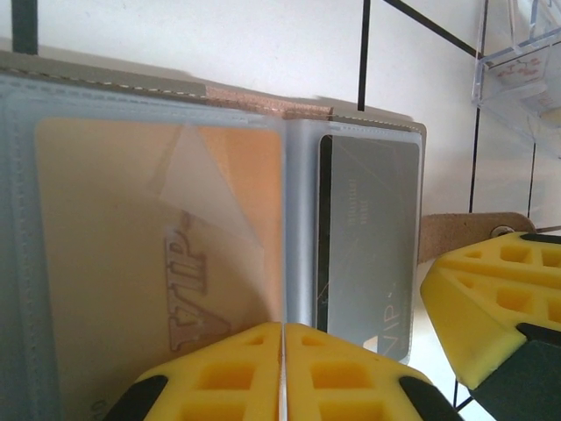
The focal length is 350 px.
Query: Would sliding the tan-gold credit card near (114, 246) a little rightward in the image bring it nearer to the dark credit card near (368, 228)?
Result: Yes
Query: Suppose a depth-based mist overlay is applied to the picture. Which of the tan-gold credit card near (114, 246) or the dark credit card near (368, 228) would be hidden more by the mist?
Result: The dark credit card
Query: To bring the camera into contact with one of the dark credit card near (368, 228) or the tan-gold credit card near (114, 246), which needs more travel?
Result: The dark credit card
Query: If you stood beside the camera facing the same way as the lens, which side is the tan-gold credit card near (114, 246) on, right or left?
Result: Left
